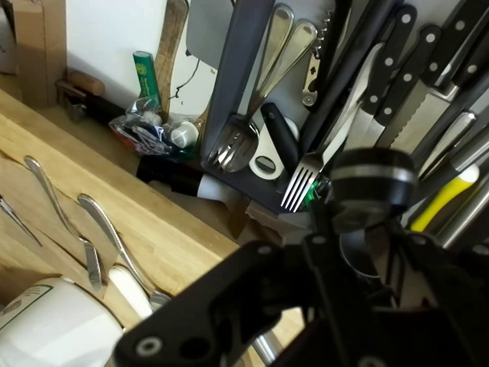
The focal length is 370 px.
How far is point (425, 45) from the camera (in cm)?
33.4
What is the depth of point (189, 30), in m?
0.424
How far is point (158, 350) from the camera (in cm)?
8.0
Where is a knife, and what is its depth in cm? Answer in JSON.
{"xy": [459, 73], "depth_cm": 33.0}
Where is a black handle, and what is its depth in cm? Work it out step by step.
Location: (413, 67)
Edges: (382, 125), (435, 25)
Size in pixels = √((435 - 382)² + (125 - 25)²) = 113 px
Physical size ≈ 10.3 cm
Depth = focal length × physical size / size in pixels = 370 × 10.3 / 113 = 33.7 cm
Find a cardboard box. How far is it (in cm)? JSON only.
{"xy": [40, 16], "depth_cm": 46.4}
